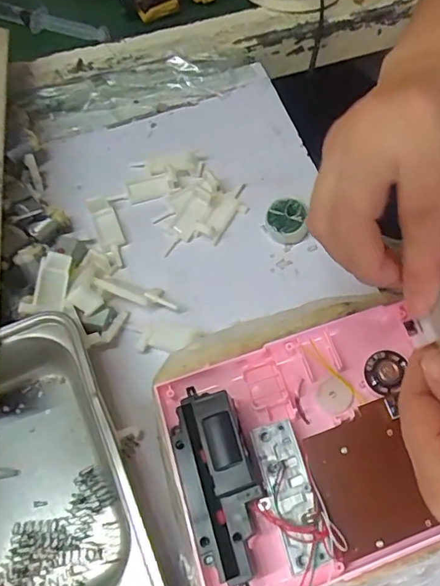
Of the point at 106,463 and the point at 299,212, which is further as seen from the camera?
the point at 299,212

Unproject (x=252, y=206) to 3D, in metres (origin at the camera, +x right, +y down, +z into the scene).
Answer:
(0.030, -0.068, 0.392)

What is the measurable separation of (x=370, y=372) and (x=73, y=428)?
189mm

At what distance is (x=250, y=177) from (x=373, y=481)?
256 millimetres

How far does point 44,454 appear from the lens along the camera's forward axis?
327mm

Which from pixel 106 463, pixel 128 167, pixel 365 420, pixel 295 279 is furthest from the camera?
pixel 128 167

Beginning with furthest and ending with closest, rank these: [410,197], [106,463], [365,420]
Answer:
[106,463]
[365,420]
[410,197]

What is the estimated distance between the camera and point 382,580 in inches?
9.36

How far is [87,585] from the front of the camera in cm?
28.6

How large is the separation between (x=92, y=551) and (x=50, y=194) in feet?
0.872

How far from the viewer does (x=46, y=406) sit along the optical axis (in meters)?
0.342

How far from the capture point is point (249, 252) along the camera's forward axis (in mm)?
376

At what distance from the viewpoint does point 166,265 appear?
1.245ft

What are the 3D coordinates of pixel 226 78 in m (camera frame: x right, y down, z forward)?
(0.011, -0.194, 0.454)

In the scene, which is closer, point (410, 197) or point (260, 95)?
point (410, 197)

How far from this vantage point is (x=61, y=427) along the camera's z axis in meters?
0.332

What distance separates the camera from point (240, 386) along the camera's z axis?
29.9 cm

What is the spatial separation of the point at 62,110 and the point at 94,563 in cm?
35.7

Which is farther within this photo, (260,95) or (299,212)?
(260,95)

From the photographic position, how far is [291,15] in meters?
0.467

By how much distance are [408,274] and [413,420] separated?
0.065 meters

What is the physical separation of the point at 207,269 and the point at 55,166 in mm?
164

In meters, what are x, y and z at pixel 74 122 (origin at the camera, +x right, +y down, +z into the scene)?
(-0.118, -0.146, 0.458)
